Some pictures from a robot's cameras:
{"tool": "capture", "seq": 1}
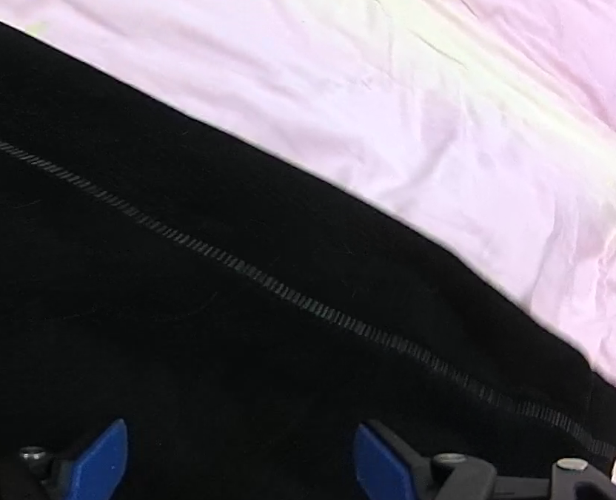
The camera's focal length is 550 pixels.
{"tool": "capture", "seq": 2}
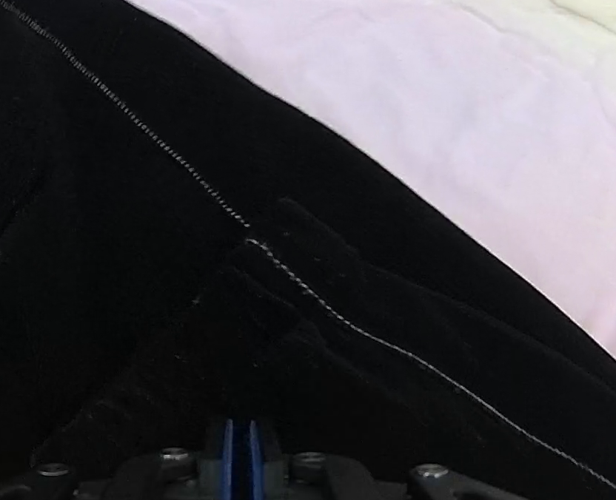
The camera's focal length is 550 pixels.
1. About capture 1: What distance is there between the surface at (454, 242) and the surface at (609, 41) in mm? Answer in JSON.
{"value_mm": 564}
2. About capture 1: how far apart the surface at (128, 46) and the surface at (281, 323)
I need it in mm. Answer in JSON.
{"value_mm": 182}
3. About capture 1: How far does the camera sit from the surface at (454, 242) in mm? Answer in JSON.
{"value_mm": 348}
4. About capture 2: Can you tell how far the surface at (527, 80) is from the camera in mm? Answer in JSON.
{"value_mm": 303}
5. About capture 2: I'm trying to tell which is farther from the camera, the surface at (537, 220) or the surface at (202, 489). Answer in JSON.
{"value": "surface at (537, 220)"}
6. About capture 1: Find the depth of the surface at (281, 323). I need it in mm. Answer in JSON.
{"value_mm": 239}
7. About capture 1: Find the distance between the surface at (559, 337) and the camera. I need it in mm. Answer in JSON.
{"value_mm": 330}
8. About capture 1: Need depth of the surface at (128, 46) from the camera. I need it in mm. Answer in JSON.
{"value_mm": 287}
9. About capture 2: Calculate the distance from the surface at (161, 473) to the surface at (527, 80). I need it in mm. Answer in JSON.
{"value_mm": 303}
